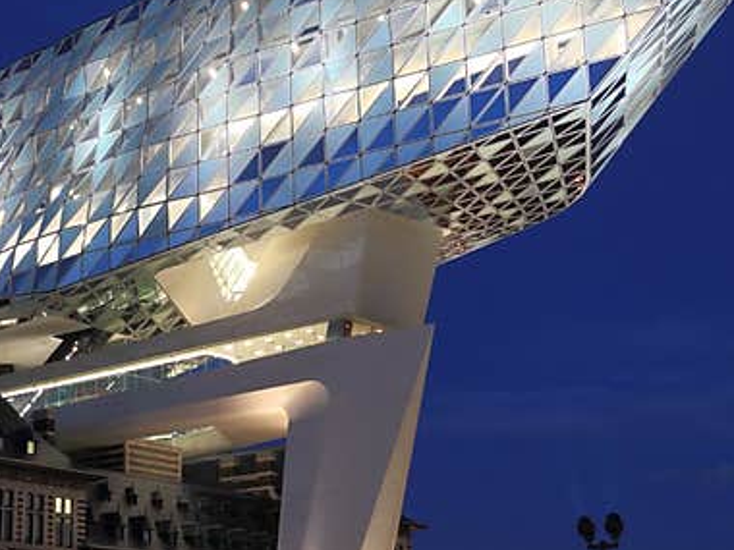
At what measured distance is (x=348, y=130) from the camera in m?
62.1

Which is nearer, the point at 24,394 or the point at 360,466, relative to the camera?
the point at 360,466

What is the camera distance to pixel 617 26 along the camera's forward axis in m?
58.2

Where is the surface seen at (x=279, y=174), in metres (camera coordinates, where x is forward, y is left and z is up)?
(63.40, 3.66, 4.16)

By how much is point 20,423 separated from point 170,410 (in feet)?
28.1

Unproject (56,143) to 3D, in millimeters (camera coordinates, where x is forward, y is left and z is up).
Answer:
(74352, 15243, 6482)

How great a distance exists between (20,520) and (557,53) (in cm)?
3184

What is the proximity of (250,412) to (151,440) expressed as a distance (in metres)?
15.2

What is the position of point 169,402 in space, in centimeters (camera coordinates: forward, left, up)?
(6756, 881, -568)

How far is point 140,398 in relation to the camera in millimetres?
69789

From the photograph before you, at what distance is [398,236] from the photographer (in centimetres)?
6498

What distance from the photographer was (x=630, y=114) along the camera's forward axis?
6430 centimetres

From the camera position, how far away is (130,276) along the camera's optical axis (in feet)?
225

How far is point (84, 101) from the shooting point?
74146 mm

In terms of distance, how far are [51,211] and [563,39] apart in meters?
27.0

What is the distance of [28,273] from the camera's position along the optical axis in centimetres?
7196

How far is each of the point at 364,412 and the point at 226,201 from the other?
1157 cm

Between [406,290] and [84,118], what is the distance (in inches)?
760

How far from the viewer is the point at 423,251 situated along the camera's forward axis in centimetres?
6621

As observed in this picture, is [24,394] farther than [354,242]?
Yes

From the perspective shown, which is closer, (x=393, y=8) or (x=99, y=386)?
(x=393, y=8)
